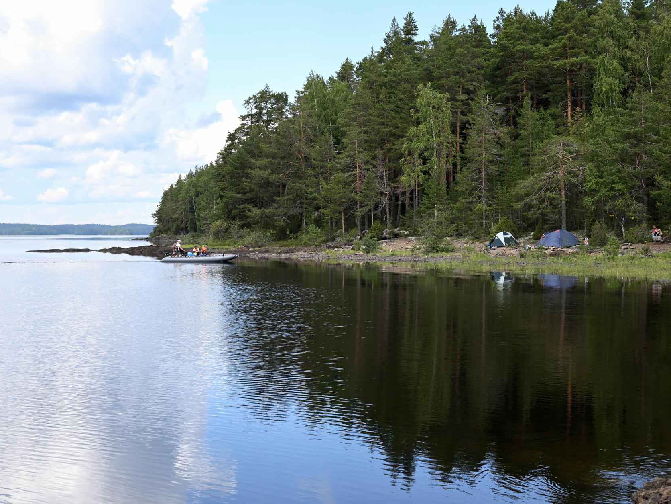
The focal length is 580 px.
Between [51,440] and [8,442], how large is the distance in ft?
2.57

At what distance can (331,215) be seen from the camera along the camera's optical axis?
79.2m

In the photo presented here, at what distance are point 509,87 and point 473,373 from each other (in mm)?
66340

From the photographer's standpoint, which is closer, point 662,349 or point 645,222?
point 662,349

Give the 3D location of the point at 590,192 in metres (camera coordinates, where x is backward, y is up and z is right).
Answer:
(-55.68, 5.81, 24.83)

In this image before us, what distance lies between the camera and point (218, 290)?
37560 millimetres

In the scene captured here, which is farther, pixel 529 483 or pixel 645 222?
pixel 645 222

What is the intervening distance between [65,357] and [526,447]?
14.2 metres

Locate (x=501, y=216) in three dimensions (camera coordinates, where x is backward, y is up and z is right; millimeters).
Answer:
(-63843, 3960, 18471)

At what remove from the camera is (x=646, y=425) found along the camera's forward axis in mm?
10873

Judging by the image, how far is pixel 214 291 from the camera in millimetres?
36968

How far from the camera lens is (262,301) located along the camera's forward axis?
31.3m

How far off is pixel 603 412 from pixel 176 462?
8.37 m

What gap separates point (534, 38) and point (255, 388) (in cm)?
7299

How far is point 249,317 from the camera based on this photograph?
85.2 ft

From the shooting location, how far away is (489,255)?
56.6m

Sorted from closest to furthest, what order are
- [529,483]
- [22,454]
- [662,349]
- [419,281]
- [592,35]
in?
[529,483]
[22,454]
[662,349]
[419,281]
[592,35]

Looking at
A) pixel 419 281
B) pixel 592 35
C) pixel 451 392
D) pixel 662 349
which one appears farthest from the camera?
pixel 592 35

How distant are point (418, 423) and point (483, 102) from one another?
61.3 m

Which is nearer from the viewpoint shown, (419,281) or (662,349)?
(662,349)

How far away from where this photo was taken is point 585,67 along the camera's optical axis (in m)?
66.0

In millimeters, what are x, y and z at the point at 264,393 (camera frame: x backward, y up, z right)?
(-13724, -3361, -1685)

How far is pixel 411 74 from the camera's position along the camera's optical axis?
73783mm
